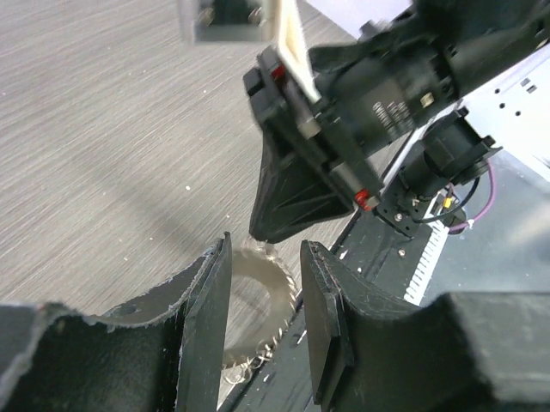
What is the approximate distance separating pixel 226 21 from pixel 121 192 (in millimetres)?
313

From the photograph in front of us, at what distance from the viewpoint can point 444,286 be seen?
47.2 cm

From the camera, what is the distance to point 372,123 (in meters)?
0.17

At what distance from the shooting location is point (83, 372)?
0.117ft

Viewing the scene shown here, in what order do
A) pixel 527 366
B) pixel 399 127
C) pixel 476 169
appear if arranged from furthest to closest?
pixel 476 169 → pixel 399 127 → pixel 527 366

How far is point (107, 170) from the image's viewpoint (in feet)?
1.32

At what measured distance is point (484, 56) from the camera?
158mm

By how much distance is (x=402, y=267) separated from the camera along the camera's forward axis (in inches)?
18.14

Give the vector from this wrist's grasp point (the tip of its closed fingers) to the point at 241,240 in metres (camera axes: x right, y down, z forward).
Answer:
(-0.038, 0.022, 0.264)

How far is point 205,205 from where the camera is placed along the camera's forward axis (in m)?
0.42

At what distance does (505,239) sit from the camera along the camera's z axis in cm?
55.3

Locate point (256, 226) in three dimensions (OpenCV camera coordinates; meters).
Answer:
(-0.014, 0.013, 0.246)

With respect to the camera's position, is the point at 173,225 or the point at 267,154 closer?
the point at 267,154

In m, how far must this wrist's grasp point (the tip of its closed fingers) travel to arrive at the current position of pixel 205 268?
0.05

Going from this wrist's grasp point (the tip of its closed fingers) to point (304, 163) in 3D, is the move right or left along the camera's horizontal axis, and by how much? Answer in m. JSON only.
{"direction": "right", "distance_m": 0.021}

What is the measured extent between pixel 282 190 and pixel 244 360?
214mm

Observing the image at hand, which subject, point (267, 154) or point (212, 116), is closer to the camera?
point (267, 154)

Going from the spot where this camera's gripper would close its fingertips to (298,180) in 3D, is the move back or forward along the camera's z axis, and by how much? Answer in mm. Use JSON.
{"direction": "forward", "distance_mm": 67}

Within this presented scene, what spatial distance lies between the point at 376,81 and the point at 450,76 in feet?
0.12

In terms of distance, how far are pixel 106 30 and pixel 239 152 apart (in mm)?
284

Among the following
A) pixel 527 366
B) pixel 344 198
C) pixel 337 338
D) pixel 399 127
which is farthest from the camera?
pixel 344 198

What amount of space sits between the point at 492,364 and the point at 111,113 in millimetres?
494

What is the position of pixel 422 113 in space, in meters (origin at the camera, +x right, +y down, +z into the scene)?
(0.077, -0.049, 0.176)

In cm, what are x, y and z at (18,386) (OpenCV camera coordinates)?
(-2.2, 1.5, 2.9)

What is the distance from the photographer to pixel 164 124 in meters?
0.46

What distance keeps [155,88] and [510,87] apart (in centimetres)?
45.2
